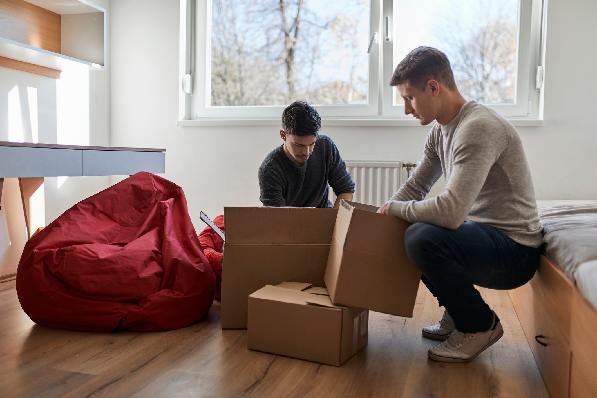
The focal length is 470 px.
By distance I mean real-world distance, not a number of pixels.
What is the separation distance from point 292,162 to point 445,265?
2.80ft

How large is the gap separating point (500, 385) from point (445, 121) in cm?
74

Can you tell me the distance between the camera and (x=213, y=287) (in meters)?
1.71

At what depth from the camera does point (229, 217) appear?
1532mm

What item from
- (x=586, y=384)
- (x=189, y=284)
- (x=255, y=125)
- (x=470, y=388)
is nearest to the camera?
(x=586, y=384)

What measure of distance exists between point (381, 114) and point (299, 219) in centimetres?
146

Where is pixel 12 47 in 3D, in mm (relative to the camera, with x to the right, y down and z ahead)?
(-1331, -704, 2182)

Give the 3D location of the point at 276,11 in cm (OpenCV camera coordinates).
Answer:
(-14, -117, 293)

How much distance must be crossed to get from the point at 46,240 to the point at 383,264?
1115 millimetres

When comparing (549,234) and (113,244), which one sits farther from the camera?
(113,244)

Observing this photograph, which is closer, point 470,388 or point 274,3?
point 470,388

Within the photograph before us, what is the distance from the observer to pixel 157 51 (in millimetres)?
3025

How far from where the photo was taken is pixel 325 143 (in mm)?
1994

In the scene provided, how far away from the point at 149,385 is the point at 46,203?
1.92m

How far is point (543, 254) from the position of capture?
4.26 ft

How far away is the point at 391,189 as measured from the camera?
103 inches

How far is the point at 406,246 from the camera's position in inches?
50.2

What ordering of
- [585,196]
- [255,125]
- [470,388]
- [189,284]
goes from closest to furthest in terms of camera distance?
[470,388]
[189,284]
[585,196]
[255,125]

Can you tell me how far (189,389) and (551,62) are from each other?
2.37m

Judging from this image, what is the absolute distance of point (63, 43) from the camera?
2.71m

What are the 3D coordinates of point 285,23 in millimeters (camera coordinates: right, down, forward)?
(-79, -1090, 2916)

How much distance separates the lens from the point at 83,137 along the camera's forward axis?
2938 millimetres

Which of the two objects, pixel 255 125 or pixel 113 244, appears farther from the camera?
pixel 255 125
